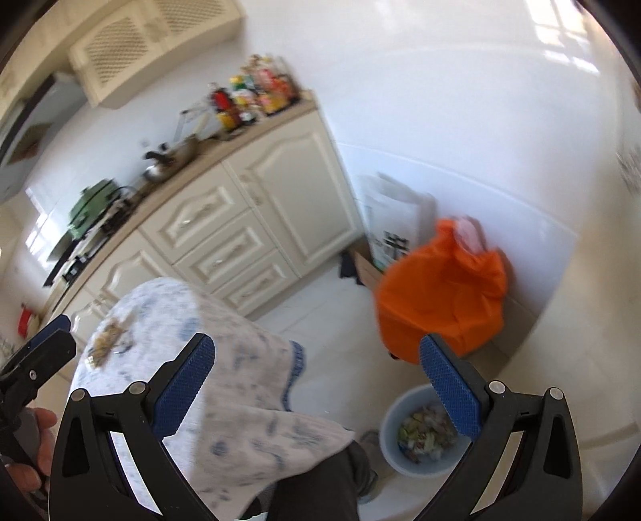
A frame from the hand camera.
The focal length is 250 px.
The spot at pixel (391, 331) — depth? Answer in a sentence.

It's about 23.1 in away.

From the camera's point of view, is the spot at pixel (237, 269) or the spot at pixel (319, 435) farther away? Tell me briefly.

Looks like the spot at pixel (237, 269).

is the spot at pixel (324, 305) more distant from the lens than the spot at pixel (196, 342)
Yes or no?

yes

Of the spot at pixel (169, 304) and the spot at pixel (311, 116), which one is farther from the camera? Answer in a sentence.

The spot at pixel (311, 116) is deeper.

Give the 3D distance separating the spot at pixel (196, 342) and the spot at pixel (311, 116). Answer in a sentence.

I get 36.4 in.

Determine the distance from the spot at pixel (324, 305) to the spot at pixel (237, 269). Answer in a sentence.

It comes to 16.8 in.

